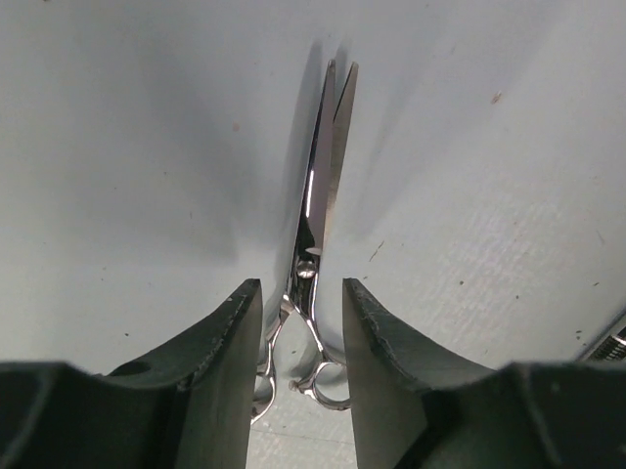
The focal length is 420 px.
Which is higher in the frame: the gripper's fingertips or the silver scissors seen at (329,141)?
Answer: the silver scissors seen at (329,141)
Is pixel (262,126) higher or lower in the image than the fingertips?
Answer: higher
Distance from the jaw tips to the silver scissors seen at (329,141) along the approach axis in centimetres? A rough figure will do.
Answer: roughly 3 cm
